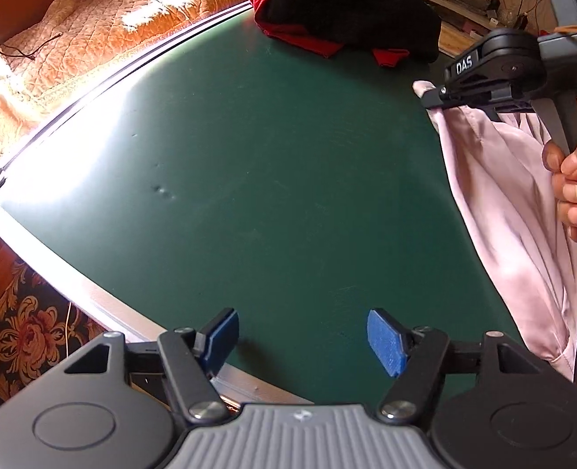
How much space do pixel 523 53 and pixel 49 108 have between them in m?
0.692

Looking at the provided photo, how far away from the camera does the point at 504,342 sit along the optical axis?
7.8cm

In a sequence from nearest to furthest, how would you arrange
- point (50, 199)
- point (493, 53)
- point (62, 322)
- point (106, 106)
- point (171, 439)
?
point (171, 439) → point (493, 53) → point (50, 199) → point (106, 106) → point (62, 322)

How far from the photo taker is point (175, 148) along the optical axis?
9.56 inches

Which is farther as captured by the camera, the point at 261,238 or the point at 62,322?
the point at 62,322

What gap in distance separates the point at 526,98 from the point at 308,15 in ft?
0.998

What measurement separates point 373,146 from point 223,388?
230 mm

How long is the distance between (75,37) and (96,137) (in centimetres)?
60.8

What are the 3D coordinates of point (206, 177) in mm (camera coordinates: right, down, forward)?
(-60, -41, 230)

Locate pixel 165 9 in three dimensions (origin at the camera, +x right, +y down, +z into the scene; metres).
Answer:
(-0.332, -0.589, 0.669)

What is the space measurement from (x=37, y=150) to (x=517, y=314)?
41.6cm

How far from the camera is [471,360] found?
0.084 metres

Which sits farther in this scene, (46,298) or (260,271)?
(46,298)

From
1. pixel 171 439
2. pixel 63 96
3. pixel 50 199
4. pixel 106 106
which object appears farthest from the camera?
pixel 63 96

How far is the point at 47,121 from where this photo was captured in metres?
0.245

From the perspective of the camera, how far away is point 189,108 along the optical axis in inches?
10.79

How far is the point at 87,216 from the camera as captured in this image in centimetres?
19.6

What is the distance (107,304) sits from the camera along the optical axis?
0.162 metres

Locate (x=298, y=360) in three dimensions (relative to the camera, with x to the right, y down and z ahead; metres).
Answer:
(0.005, 0.068, 0.166)

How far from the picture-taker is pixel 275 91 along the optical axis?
1.009 ft

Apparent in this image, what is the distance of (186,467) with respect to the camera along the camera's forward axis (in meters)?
0.044

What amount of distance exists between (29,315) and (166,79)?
0.645 metres
